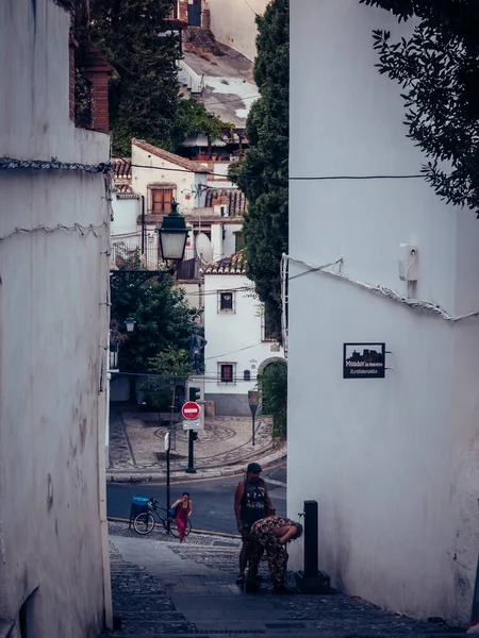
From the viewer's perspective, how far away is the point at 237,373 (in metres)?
39.8

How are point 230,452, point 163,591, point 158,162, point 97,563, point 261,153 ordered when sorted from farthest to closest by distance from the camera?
point 158,162, point 230,452, point 261,153, point 163,591, point 97,563

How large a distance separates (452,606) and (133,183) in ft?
126

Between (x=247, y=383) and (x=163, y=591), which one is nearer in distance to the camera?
(x=163, y=591)

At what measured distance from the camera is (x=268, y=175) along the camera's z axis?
21703 mm

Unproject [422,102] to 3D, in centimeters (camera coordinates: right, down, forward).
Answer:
(134, -159, 841)

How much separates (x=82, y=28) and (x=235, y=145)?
1817 inches

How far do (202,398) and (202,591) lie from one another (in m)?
26.2

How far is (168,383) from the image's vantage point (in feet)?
122

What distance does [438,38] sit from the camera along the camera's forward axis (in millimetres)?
8180

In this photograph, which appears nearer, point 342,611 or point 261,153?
point 342,611

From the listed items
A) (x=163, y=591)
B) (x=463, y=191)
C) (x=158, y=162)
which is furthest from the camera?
(x=158, y=162)

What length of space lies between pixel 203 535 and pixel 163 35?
3205cm

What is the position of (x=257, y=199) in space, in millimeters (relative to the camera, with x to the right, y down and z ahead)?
(339, -2308, 22031)

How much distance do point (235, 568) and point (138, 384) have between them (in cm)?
2418

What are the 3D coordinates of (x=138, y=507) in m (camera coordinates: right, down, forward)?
(-2.10, 3.95, 23.91)

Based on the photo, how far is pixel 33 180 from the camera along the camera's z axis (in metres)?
7.64

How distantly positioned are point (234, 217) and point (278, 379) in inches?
784

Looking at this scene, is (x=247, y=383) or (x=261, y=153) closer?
(x=261, y=153)

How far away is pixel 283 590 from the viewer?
491 inches

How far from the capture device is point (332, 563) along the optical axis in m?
13.3

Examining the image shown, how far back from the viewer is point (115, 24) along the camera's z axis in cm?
4750

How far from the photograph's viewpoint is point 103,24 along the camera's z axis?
46.7 meters
